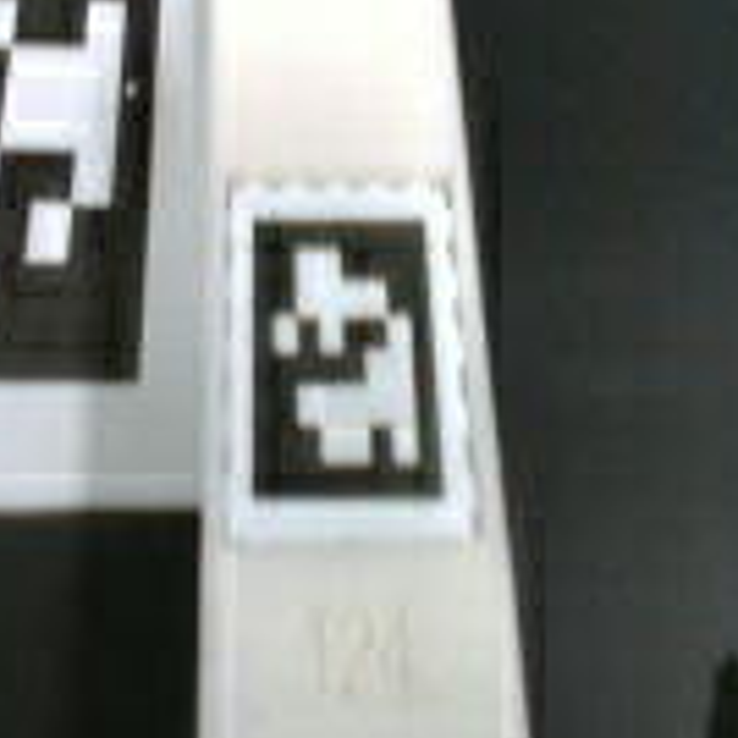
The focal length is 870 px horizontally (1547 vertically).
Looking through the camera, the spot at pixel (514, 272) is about 13.6 cm away.
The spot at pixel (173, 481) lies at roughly 11.9 cm from the camera.
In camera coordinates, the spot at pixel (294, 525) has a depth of 8.7 cm.
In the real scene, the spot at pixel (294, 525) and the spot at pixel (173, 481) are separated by 3.7 cm, point to point.
